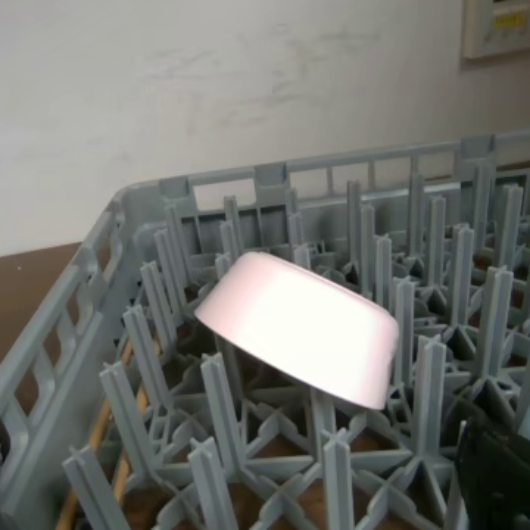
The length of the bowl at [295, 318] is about 103 millimeters.
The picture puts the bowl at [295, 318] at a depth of 240 millimeters.
